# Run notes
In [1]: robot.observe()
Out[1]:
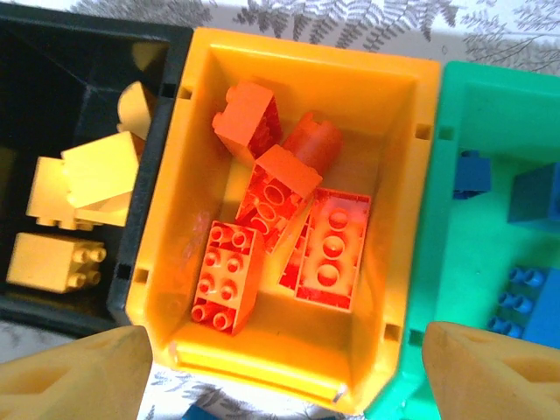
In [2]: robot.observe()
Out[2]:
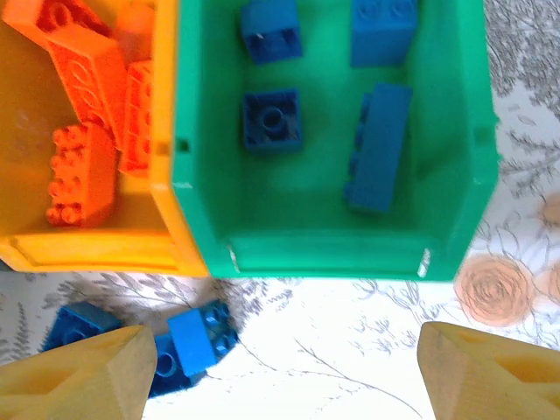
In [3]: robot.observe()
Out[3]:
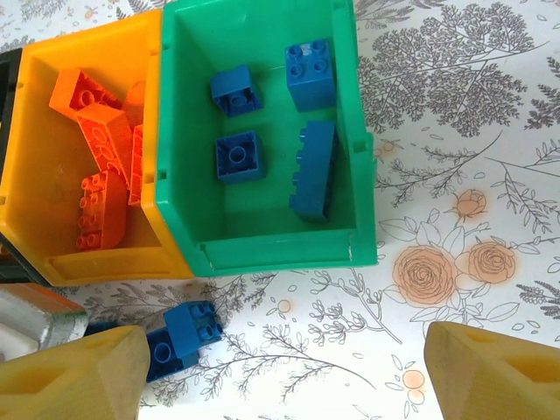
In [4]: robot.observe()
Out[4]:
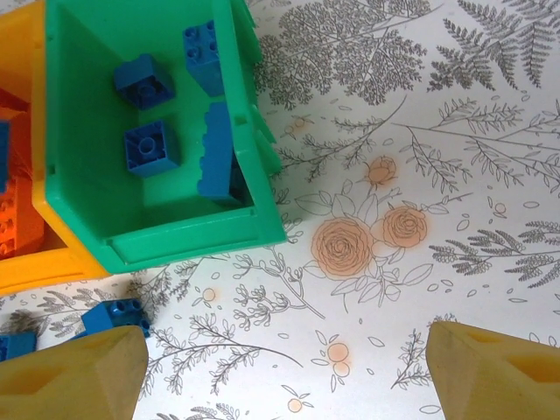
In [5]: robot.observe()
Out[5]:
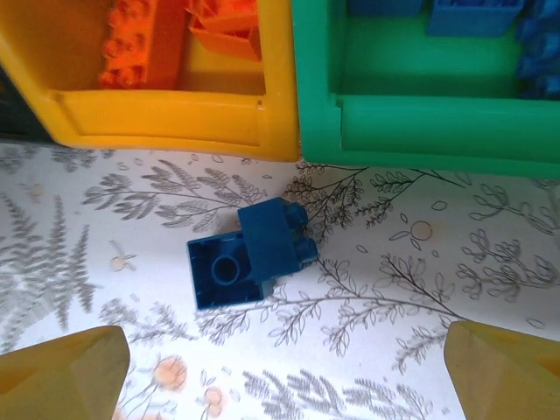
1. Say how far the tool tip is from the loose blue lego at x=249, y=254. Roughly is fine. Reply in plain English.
Measured from the fingertips, the loose blue lego at x=249, y=254 is 5 centimetres away.
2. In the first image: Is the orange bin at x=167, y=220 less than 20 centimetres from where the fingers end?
Yes
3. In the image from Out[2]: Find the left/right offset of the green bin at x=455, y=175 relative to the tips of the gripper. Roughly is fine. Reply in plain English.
The lateral move that lines the hand up with the green bin at x=455, y=175 is 7 centimetres to the right.
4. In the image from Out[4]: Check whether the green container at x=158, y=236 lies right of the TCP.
No
